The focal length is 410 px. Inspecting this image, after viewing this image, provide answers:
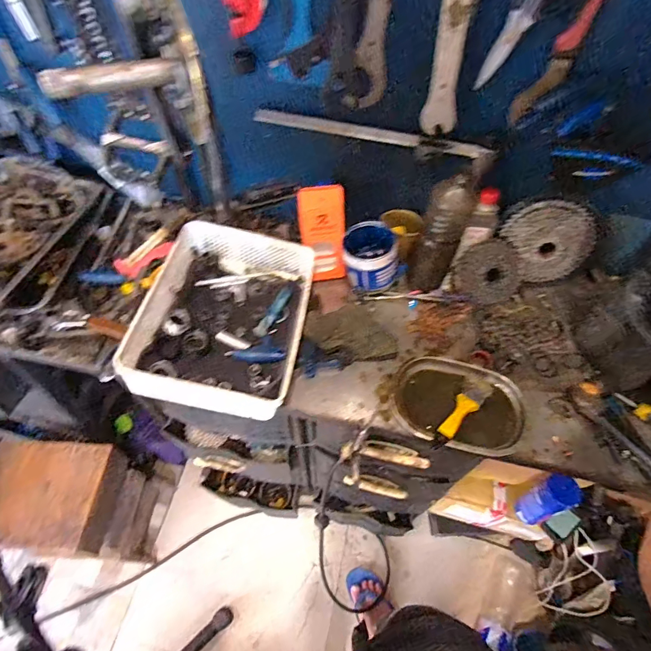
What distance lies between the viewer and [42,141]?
0.78 meters

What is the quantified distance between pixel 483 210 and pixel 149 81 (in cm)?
55.8

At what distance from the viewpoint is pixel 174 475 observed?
1423 mm

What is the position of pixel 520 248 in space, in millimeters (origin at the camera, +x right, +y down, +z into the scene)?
(369, -145, 779)

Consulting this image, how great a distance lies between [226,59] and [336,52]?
0.600 feet

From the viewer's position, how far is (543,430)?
0.66 metres

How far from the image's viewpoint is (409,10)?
54.4 cm

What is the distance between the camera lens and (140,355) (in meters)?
0.63

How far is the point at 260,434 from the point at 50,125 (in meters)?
0.72

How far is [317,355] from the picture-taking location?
0.71 m

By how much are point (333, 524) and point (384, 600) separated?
25.8 cm

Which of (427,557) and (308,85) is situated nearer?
(308,85)

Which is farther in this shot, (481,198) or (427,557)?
(427,557)

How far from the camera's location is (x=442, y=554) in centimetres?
129.5

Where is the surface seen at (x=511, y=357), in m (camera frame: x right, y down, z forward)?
(0.334, 0.058, 0.738)

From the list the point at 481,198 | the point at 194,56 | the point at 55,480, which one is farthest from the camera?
the point at 55,480

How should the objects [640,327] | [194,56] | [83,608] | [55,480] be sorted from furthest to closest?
[83,608] → [55,480] → [640,327] → [194,56]

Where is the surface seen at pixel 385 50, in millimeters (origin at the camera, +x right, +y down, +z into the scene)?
(86, -394, 589)

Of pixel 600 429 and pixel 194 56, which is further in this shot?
pixel 600 429

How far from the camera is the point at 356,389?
711 mm

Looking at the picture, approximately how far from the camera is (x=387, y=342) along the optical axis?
74.2 centimetres

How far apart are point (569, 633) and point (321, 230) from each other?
120.2 cm

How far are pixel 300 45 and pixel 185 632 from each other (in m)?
1.56
